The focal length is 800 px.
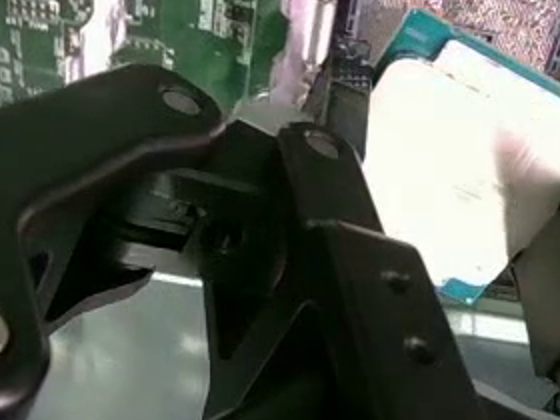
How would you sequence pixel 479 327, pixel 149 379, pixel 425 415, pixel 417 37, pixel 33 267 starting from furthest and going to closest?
pixel 479 327 → pixel 149 379 → pixel 417 37 → pixel 33 267 → pixel 425 415

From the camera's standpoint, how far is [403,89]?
0.14 m

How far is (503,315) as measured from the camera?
26.3 centimetres

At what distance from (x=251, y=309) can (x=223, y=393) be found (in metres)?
0.01

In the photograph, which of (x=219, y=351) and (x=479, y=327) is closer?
(x=219, y=351)

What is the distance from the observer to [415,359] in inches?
3.07

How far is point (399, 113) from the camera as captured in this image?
0.453ft

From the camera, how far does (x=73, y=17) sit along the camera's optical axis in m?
0.23

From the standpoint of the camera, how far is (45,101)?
95mm

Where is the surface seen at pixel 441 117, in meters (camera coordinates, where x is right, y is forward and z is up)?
(0.028, 0.138, 0.016)

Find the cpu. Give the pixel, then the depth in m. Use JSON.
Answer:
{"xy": [469, 169], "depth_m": 0.143}

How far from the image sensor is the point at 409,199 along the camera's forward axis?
14.9cm

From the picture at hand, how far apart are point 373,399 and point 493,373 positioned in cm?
20.1

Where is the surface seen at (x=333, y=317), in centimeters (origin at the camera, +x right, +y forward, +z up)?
(0.6, 8.1, -1.1)

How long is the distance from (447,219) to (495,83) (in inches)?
1.15

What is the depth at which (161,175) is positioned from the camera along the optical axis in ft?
0.33

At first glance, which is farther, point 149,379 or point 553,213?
point 149,379
